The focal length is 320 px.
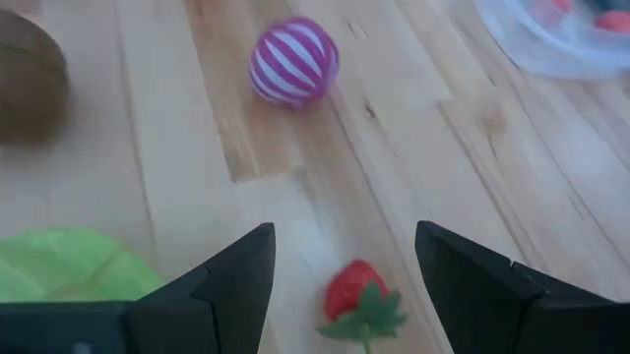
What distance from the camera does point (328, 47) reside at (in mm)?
179

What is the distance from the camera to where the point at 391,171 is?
0.668 ft

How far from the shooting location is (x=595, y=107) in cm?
27.2

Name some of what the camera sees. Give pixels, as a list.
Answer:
- red strawberry [359, 297]

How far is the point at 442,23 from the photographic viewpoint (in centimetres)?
28.1

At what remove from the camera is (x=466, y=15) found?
0.960 ft

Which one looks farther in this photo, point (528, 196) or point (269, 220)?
point (528, 196)

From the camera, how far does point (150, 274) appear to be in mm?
126

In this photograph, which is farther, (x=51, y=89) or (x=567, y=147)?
(x=567, y=147)

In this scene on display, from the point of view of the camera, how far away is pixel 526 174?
22.5 cm

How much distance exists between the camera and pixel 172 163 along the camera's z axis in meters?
0.18

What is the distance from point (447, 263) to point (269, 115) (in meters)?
0.15

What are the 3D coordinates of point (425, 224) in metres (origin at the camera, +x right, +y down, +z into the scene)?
(0.035, 0.014, 0.102)

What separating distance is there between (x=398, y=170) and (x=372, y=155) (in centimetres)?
1.9

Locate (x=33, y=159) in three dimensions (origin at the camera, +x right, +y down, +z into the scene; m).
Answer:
(-0.146, -0.010, 0.164)

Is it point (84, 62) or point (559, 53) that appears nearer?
point (84, 62)

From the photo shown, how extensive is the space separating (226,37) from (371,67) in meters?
0.11

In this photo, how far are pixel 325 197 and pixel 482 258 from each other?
117mm
